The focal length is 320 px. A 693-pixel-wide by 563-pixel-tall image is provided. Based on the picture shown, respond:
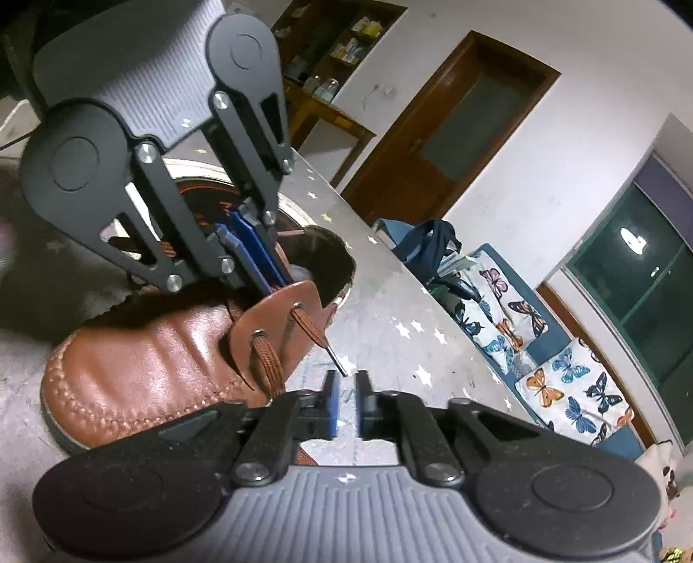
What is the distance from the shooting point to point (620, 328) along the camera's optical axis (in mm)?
1776

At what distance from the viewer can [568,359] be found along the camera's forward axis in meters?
1.369

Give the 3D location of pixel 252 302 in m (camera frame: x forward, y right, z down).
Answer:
(0.158, -0.048, 0.001)

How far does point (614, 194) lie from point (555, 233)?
490mm

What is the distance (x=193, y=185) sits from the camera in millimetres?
360

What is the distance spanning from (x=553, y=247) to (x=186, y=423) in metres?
2.035

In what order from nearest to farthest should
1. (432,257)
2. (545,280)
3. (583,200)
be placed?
(432,257) → (583,200) → (545,280)

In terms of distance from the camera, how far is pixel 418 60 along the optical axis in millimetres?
2057

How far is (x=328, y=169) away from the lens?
2674 mm

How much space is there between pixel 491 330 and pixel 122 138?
1651 millimetres

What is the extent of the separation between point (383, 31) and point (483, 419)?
3.348 meters

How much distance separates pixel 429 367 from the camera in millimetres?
377

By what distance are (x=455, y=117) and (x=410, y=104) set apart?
38.0 centimetres

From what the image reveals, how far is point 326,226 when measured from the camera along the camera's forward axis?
0.504 metres

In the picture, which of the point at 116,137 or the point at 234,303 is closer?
the point at 116,137

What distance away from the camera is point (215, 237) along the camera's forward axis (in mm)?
118

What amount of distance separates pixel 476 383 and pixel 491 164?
6.140 feet

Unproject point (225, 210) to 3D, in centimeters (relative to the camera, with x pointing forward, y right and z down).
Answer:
(36.2, -14.8, -10.9)

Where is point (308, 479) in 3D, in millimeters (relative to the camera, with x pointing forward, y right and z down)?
(51, -7, 32)

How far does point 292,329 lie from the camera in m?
0.178

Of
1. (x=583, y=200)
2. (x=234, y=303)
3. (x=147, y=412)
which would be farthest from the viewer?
(x=583, y=200)

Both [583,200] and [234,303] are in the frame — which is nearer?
[234,303]
